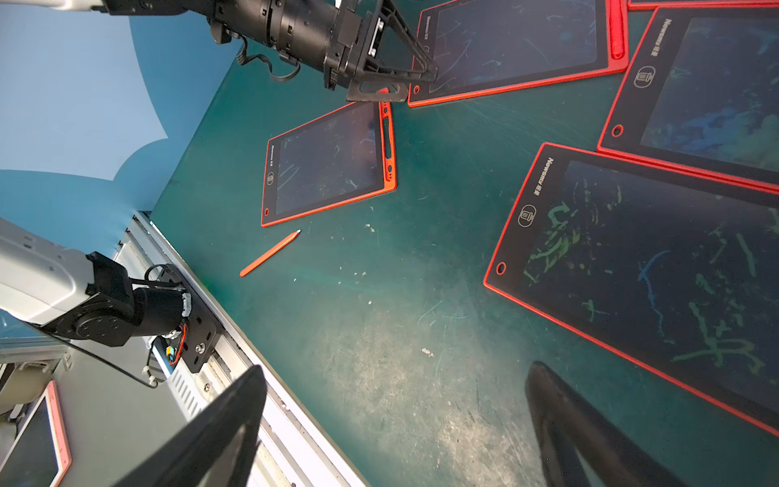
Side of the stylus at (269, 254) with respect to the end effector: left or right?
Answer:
left
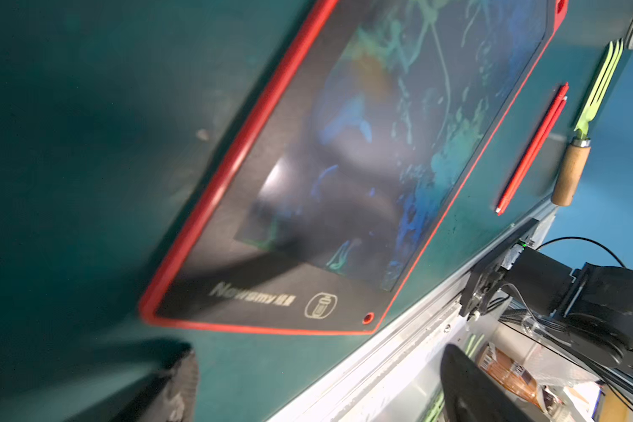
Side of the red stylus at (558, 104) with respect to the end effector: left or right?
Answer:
right
